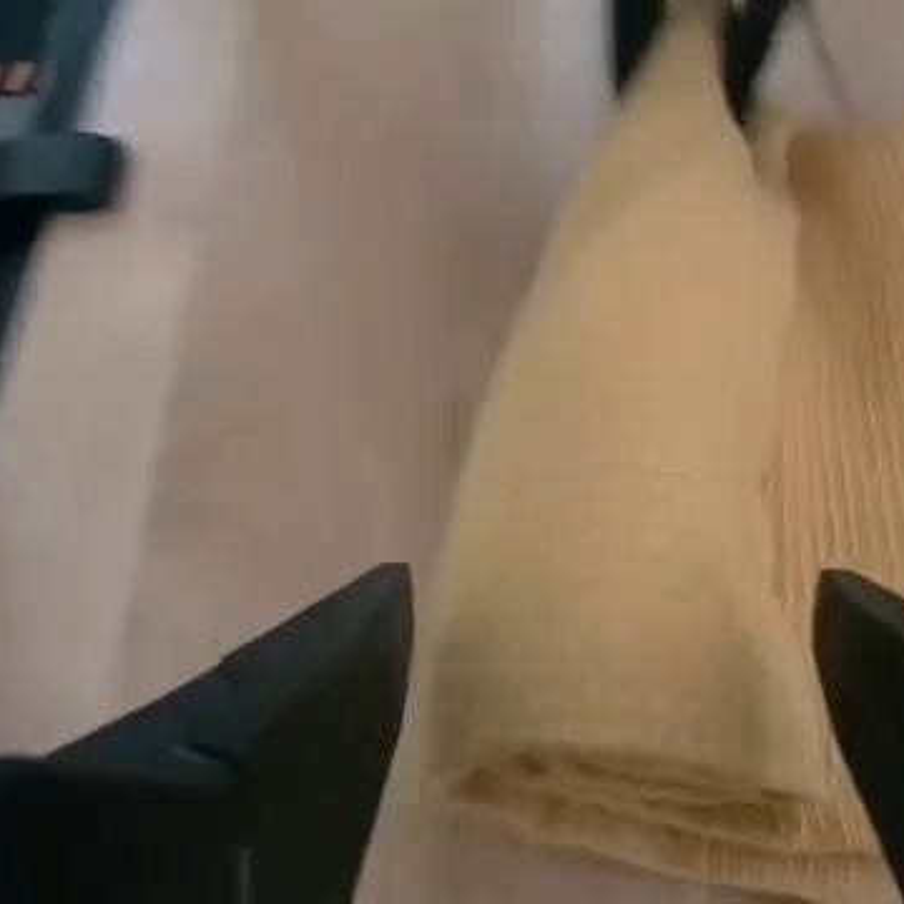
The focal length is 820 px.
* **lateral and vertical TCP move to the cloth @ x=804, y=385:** Right: 4.6cm / up: 0.8cm
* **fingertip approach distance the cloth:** 7.5cm
